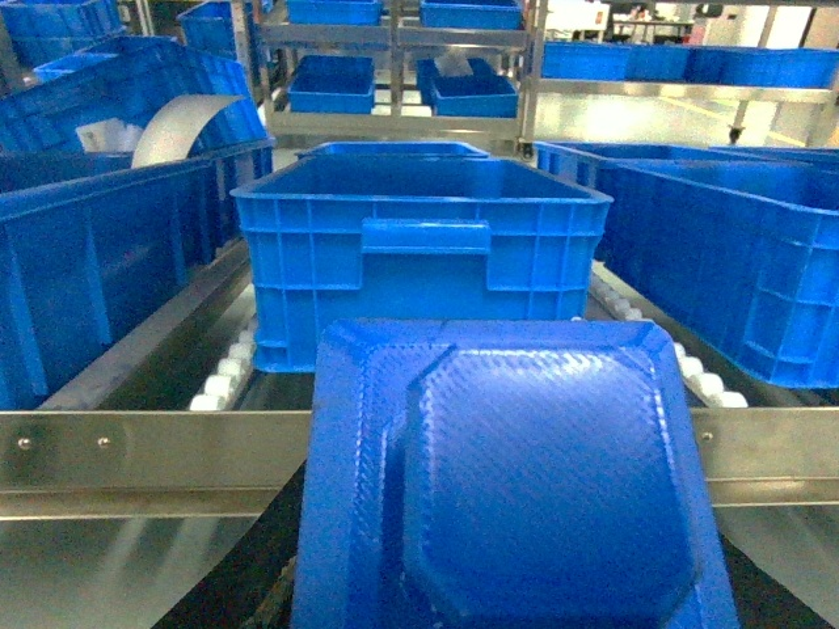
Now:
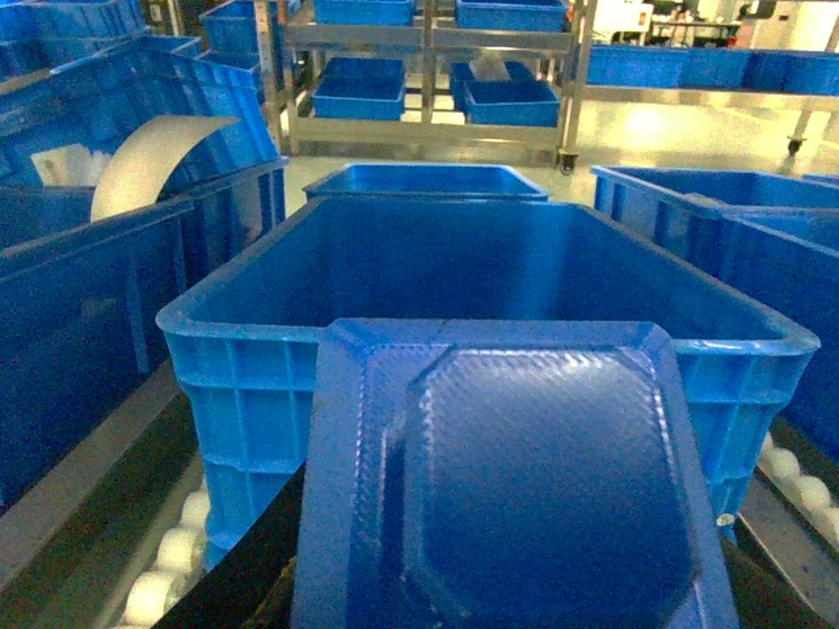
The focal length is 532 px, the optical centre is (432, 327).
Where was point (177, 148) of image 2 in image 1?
[198, 118]
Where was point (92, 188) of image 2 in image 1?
[127, 152]
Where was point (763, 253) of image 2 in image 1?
[640, 188]
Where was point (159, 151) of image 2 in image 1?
[184, 120]
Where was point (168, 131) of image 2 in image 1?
[189, 106]
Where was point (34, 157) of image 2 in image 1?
[78, 130]
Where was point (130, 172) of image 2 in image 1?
[162, 136]
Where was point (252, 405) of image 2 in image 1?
[287, 244]
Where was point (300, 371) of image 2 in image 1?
[317, 219]
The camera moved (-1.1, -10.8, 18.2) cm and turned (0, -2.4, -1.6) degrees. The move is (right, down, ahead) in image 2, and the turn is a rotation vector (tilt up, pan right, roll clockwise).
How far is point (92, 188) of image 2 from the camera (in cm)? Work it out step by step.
Match in image 1: (127, 152)
Lens distortion: small
With the camera's turn undone = (127, 152) rotated by (0, 2.4, 1.6) degrees = (161, 148)
Shift in x = 161 − 92 = 69 px
Pixels from centre = 161 − 432 = -271 px
Depth = (focal length × move right − pixels from centre × move ahead) / shift = (532 × (-1.1) − (-271) × 18.2) / 69 = (-585.2 − (-4932.2)) / 69 = 4347 / 69 = 63.0 cm
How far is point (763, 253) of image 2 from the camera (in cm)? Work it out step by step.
Match in image 1: (640, 188)
Lens distortion: small
With the camera's turn undone = (640, 188) rotated by (0, 2.4, 1.6) degrees = (670, 192)
Shift in x = 670 − 763 = -93 px
Pixels from centre = 670 − 432 = 238 px
Depth = (focal length × move right − pixels from centre × move ahead) / shift = (532 × (-1.1) − 238 × 18.2) / (-93) = (-585.2 − 4331.6) / (-93) = -4916.8 / (-93) = 52.9 cm
